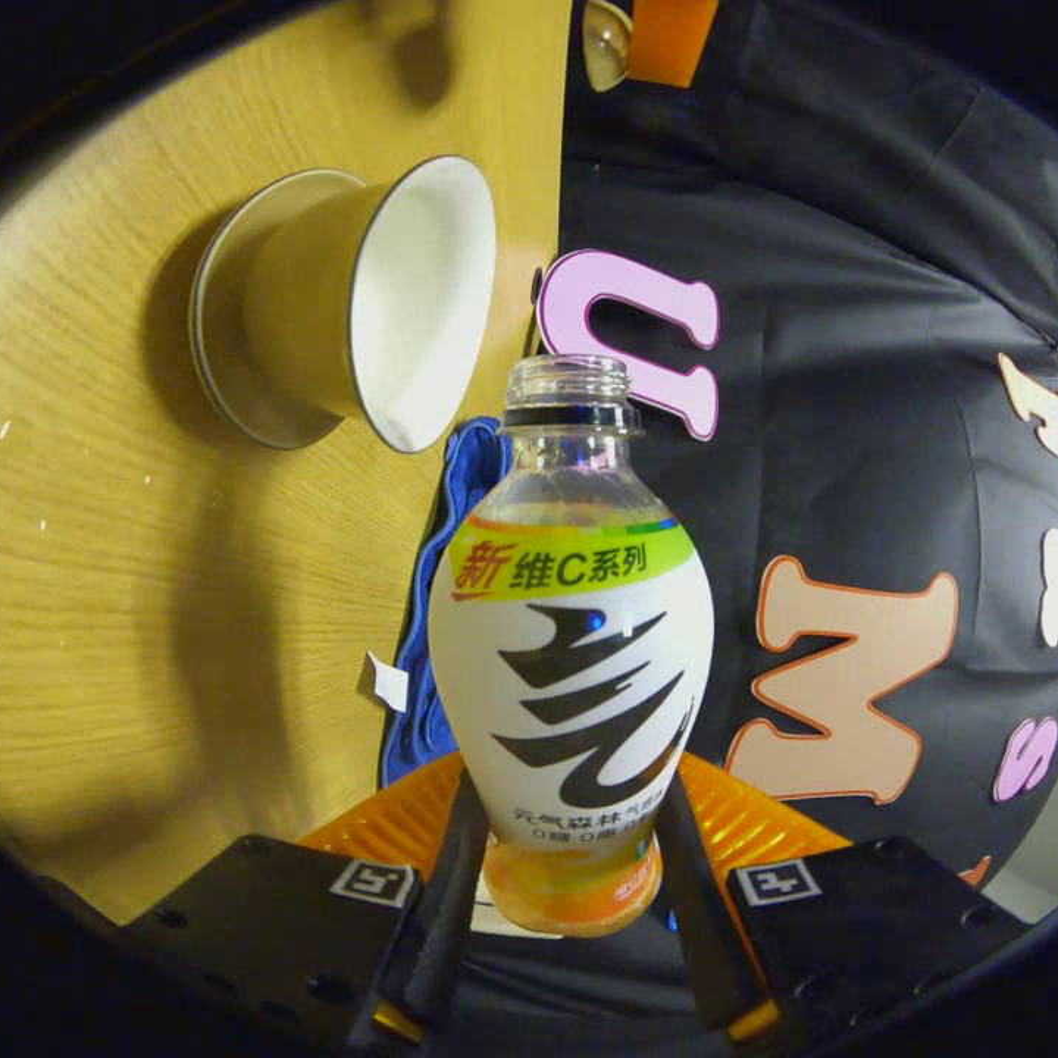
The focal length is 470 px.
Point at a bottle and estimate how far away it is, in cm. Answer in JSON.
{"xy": [573, 607], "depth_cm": 8.4}
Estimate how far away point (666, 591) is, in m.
0.09
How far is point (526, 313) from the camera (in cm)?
60.7
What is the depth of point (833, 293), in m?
0.75
